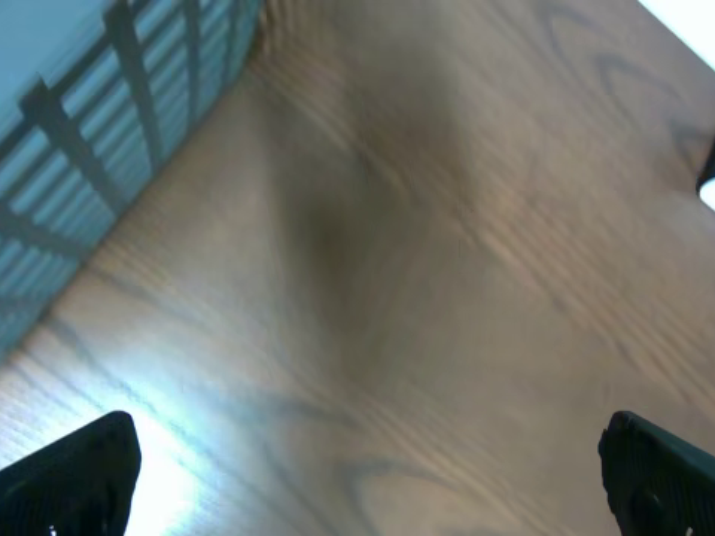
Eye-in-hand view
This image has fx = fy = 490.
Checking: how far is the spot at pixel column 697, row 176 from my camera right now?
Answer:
50 cm, roughly.
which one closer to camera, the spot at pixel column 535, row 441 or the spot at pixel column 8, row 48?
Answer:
Looks like the spot at pixel column 8, row 48.
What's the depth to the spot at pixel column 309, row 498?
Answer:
37 cm.
